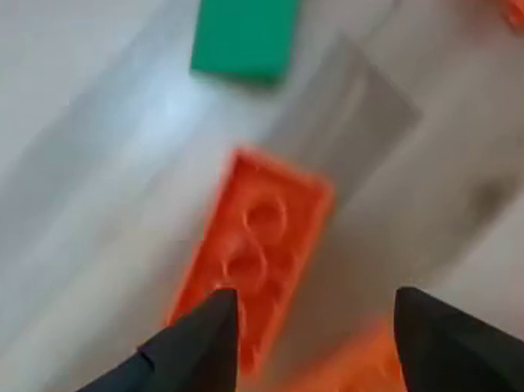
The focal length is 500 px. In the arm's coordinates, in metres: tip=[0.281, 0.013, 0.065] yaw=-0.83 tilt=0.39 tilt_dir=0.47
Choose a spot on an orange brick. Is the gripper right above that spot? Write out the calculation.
Orange brick: pixel (253, 253)
Spot straight below the gripper: (288, 292)
Gap right in the image ≈ -0.010 m
Gap up in the image ≈ 0.012 m
Image right, in the arm's axes = (cos(yaw), sin(yaw)) = (cos(-0.83), sin(-0.83)) = (0.675, -0.738)
Image up, in the arm's axes = (-sin(yaw), cos(yaw)) = (0.738, 0.675)
Move = gap right * image right + gap up * image up = -0.010 * (0.675, -0.738) + 0.012 * (0.738, 0.675) = (0.002, 0.015) m
Target = tip + move = (0.281, 0.013) + (0.002, 0.015) = (0.283, 0.028) m
Length of the move = sqrt(0.002^2 + 0.015^2) = 0.015 m
Lined up (within 0.02 m)? 0.015 < 0.02, so yes
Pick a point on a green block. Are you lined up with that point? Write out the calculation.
Green block: pixel (250, 2)
Spot straight below the gripper: (288, 292)
Gap right in the image ≈ -0.011 m
Gap up in the image ≈ 0.092 m
Image right, in the arm's axes = (cos(yaw), sin(yaw)) = (cos(-0.83), sin(-0.83)) = (0.675, -0.738)
Image up, in the arm's axes = (-sin(yaw), cos(yaw)) = (0.738, 0.675)
Move = gap right * image right + gap up * image up = -0.011 * (0.675, -0.738) + 0.092 * (0.738, 0.675) = (0.060, 0.070) m
Target = tip + move = (0.281, 0.013) + (0.060, 0.070) = (0.341, 0.083) m
Length of the move = sqrt(0.060^2 + 0.070^2) = 0.092 m
Lined up (within 0.02 m)? 0.092 >= 0.02, so no
